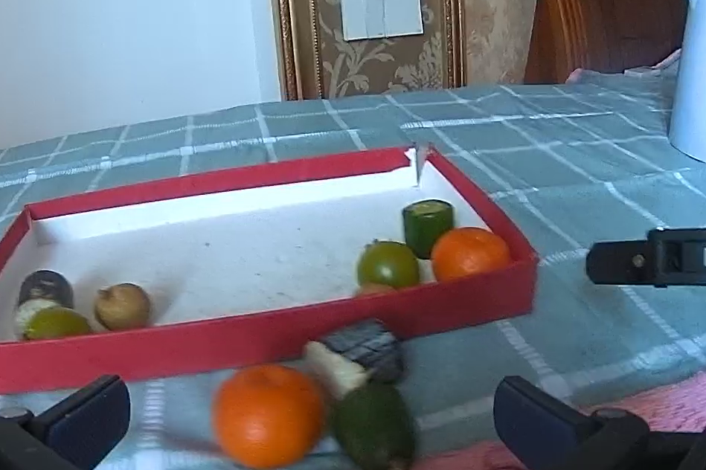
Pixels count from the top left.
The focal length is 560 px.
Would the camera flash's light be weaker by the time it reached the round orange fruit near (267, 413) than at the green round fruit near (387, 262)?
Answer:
no
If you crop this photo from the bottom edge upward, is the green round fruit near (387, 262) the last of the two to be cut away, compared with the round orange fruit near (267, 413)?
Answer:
yes
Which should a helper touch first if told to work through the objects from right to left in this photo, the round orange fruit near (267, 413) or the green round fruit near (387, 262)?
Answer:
the green round fruit
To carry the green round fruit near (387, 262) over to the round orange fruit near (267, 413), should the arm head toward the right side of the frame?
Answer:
no
